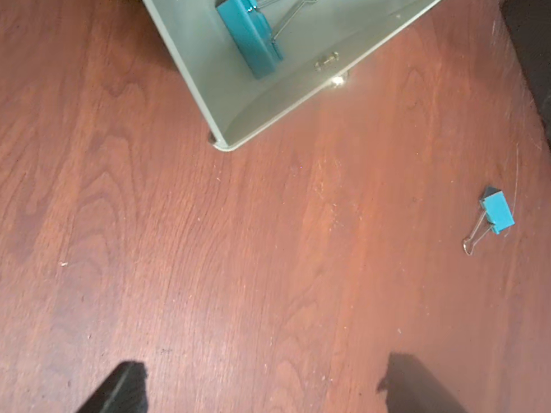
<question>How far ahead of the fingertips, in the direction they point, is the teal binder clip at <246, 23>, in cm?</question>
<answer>18.8 centimeters more.</answer>
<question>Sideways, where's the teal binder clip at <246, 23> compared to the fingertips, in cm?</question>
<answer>Approximately 1.6 centimeters to the left.</answer>
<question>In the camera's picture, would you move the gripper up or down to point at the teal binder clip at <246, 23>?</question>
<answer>The gripper should go up.</answer>
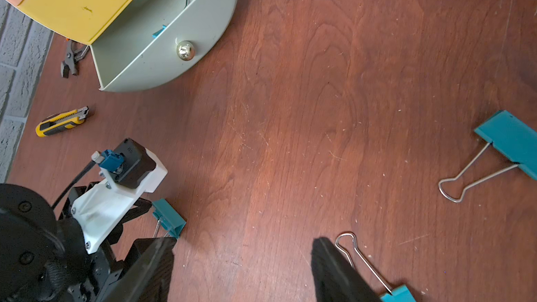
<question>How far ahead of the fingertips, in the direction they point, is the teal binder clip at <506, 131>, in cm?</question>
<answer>10.9 centimeters more.</answer>
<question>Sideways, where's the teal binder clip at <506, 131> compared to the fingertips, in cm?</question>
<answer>Approximately 21.9 centimeters to the right.</answer>
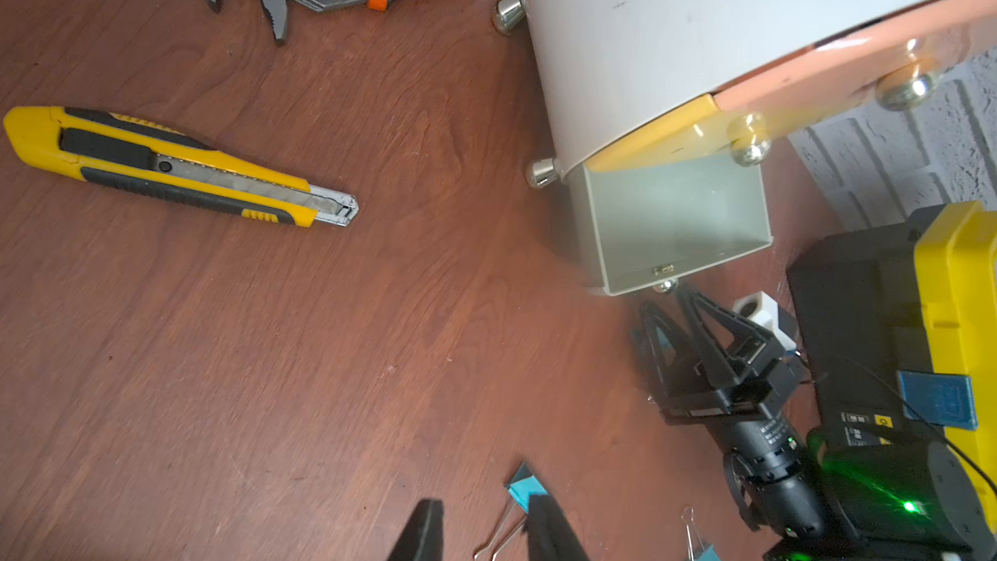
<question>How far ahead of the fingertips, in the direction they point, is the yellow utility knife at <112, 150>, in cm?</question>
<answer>13.9 centimeters more.</answer>
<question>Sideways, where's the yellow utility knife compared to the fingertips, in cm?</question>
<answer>Approximately 19.2 centimeters to the left.</answer>
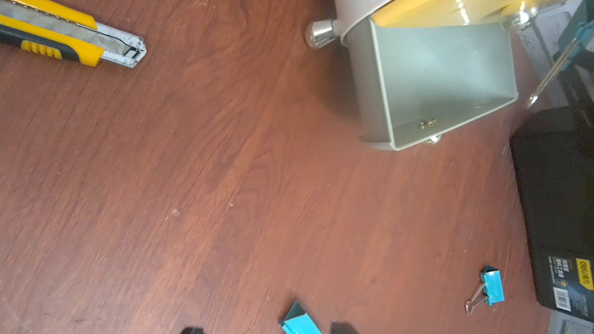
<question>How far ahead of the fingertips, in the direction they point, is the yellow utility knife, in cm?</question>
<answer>11.5 centimeters more.</answer>
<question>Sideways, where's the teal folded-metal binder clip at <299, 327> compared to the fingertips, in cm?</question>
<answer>Approximately 2.5 centimeters to the right.</answer>
